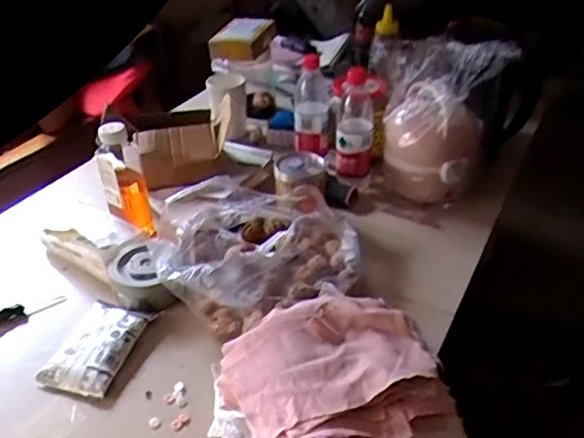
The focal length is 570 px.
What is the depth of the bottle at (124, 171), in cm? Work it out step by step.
Opposite edges: (116, 120), (147, 235)
Physical span ≈ 18.4 cm
Span in the image = sqrt((147 - 116)^2 + (235 - 120)^2) = 119 px
Distance from the camera = focal length * physical span / span in the image = 570 * 18.4 / 119 = 88.1 cm
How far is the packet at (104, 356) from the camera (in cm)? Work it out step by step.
Opposite edges: (35, 381), (157, 315)
Physical span ≈ 18.1 cm
Span in the image = sqrt((157 - 35)^2 + (381 - 315)^2) = 139 px
Distance from the camera = focal length * physical span / span in the image = 570 * 18.1 / 139 = 74.2 cm
